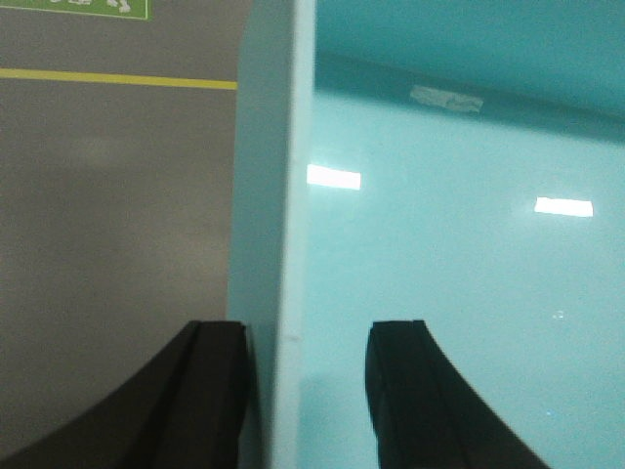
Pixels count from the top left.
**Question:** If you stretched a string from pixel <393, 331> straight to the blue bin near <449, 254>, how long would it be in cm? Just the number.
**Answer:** 12.7

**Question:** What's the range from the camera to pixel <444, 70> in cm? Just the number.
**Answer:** 22.4

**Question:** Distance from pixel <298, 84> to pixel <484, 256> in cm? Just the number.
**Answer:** 15.5

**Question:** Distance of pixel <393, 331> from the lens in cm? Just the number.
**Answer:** 9.9

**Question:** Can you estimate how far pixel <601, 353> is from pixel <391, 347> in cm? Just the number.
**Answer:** 19.6

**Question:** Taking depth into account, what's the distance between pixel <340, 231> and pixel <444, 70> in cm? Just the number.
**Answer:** 9.1

